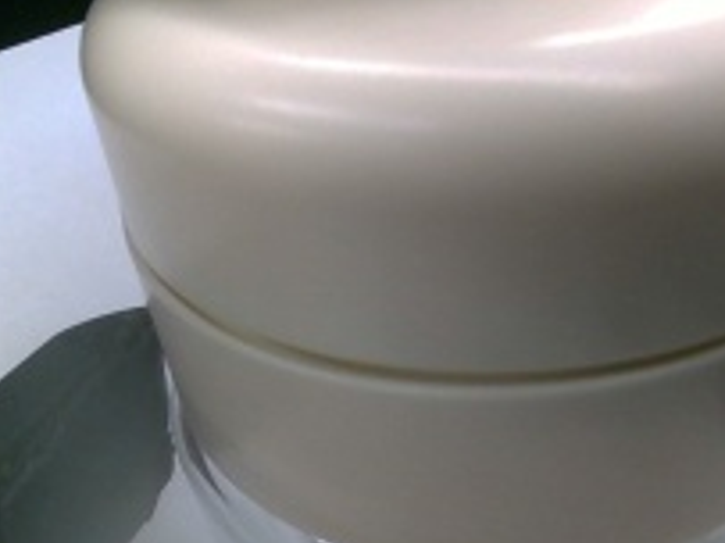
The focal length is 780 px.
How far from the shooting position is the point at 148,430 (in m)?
0.084

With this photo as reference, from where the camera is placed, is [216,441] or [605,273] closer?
[605,273]

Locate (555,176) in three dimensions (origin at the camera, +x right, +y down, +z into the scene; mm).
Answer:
(10, -5, 40)

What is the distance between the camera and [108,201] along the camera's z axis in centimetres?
27.6

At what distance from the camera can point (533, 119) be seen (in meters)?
0.040

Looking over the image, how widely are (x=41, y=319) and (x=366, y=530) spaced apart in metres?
0.192

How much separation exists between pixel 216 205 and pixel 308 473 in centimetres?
2.3

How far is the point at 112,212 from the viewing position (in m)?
0.270

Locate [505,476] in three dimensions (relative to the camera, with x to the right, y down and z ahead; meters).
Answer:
(0.010, 0.014, 0.052)

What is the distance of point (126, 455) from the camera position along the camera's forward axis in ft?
0.262

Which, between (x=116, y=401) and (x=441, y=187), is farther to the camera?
(x=116, y=401)

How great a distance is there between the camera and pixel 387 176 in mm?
42

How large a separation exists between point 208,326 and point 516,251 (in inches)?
0.92

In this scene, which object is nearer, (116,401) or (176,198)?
(176,198)

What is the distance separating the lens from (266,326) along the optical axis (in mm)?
51

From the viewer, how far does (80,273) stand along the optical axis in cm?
24.4

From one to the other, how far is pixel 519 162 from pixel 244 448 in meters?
0.034

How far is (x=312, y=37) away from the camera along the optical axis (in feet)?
0.150

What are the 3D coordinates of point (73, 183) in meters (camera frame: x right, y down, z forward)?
(-0.104, -0.031, 0.292)
